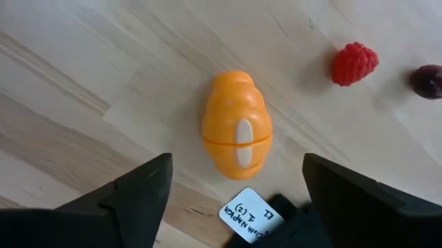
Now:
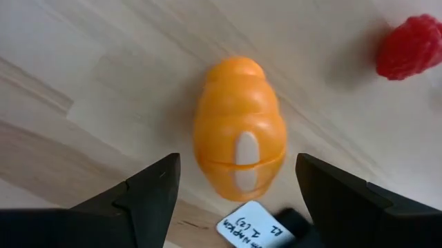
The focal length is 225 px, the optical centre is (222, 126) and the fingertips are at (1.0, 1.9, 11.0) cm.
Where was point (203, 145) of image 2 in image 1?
[211, 132]
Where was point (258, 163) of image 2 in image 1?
[252, 143]
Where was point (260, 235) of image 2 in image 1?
[255, 219]
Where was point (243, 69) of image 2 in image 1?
[239, 78]
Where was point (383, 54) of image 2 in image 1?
[335, 68]
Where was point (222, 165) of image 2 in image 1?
[226, 145]
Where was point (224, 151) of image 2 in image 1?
[227, 135]
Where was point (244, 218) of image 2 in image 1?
[242, 203]
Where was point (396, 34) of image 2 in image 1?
[340, 55]
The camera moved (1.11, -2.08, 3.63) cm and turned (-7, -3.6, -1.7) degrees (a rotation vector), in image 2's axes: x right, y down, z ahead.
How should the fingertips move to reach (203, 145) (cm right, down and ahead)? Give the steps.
Same point in image 1: (211, 132)
Lens distortion: small
With the camera's turn undone = (211, 132) rotated by (7, 3.6, 1.7) degrees = (225, 104)
Shift in y = 104 − 145 = -41 px
Pixels from centre = 104 − 126 = -22 px
Depth = (focal length × move down − pixels from centre × move ahead) / shift = (225 × (-2.08) − (-22) × 3.63) / (-41) = (-468 − (-79.86)) / (-41) = -388.14 / (-41) = 9.5 cm
Right of the camera = (x − centre x) × depth / focal length = (203 − 222) × 9.5 / 225 = -0.8 cm
Down from the camera = (y − centre y) × depth / focal length = (145 − 126) × 9.5 / 225 = 0.8 cm
From the fingertips = (right, down, depth) − fingertips = (-0.8, 0.8, 9.5) − (1.0, 1.9, 11.0) = (-1.8, -1.1, -1.5) cm
If I closed now, would that point be between the fingertips? maybe
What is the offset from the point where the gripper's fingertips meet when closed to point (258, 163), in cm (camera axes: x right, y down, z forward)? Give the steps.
Same point in image 1: (252, 143)
Lens distortion: small
With the camera's turn undone = (252, 143) rotated by (7, 3.6, 1.7) degrees = (266, 117)
Shift in y = 117 − 163 = -46 px
Pixels from centre = 117 − 126 = -9 px
Depth = (focal length × move down − pixels from centre × move ahead) / shift = (225 × (-2.08) − (-9) × 3.63) / (-46) = (-468 − (-32.67)) / (-46) = -435.33 / (-46) = 9.5 cm
Right of the camera = (x − centre x) × depth / focal length = (258 − 222) × 9.5 / 225 = 1.5 cm
Down from the camera = (y − centre y) × depth / focal length = (163 − 126) × 9.5 / 225 = 1.6 cm
From the fingertips = (right, down, depth) − fingertips = (1.5, 1.6, 9.5) − (1.0, 1.9, 11.0) = (0.5, -0.3, -1.5) cm
If I closed now, would that point be between the fingertips? yes
